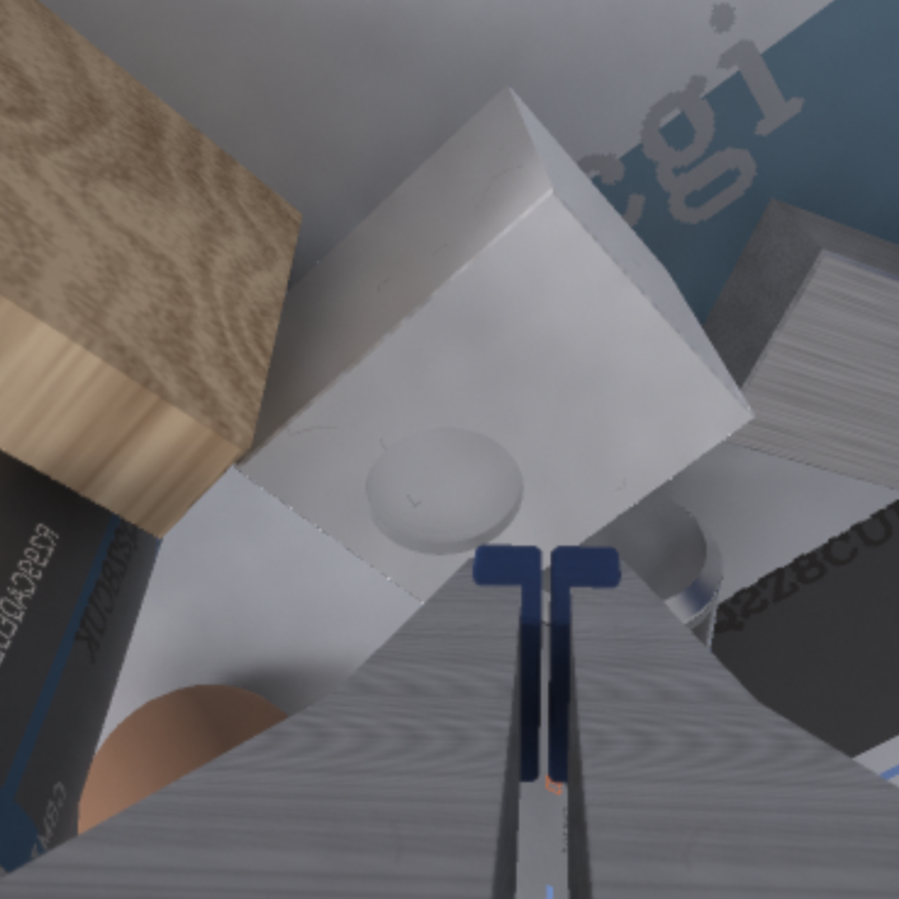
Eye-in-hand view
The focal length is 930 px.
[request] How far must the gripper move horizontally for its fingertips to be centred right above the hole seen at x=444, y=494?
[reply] 0.7 inches.
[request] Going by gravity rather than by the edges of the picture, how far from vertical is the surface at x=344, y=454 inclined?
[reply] 90 deg.
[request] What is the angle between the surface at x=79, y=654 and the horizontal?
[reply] 90 deg.
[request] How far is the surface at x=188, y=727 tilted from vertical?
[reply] 0 deg.
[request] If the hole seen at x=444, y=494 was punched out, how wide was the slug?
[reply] 1.1 inches.
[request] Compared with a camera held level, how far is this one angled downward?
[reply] 56 deg.
